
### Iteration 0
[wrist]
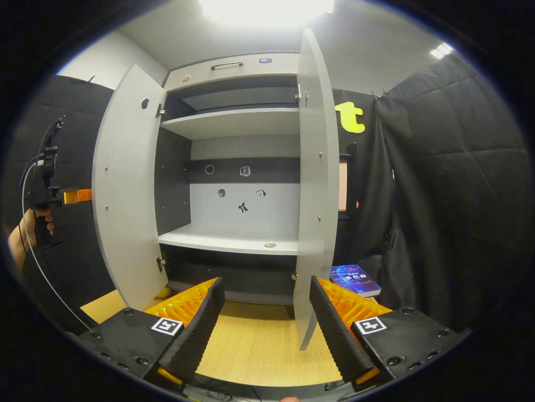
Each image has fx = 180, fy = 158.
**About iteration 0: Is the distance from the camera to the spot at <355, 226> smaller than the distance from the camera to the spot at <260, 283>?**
No.


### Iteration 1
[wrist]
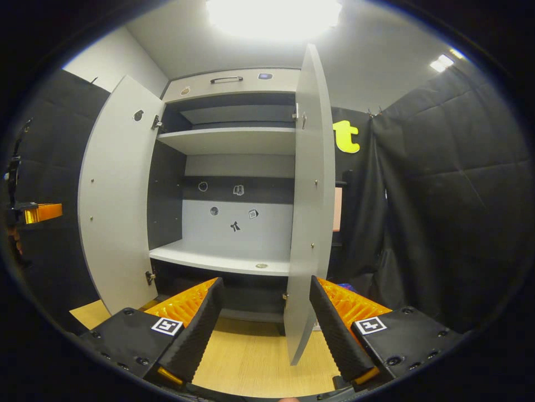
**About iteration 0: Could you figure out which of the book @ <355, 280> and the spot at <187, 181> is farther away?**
I'd go with the spot at <187, 181>.


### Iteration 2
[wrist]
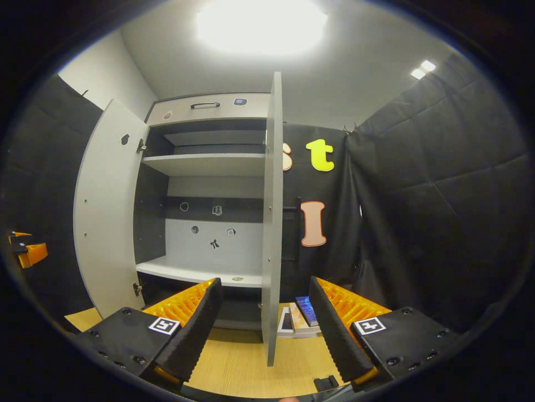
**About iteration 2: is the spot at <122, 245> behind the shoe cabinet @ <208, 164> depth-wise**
No.

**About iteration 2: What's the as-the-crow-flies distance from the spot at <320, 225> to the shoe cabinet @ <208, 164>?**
That's roughly 79.7 centimetres.

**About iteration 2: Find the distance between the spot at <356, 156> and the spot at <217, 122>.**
Estimated: 91.6 centimetres.

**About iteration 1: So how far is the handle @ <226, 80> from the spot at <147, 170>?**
Straight line: 44.0 centimetres.

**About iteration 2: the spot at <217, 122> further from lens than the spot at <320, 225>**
No.

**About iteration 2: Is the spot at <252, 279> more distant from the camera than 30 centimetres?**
Yes.

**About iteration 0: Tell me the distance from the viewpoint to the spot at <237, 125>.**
It's about 56.3 centimetres away.

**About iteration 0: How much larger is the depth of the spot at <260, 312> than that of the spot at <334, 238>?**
I'd say 35.1 centimetres.

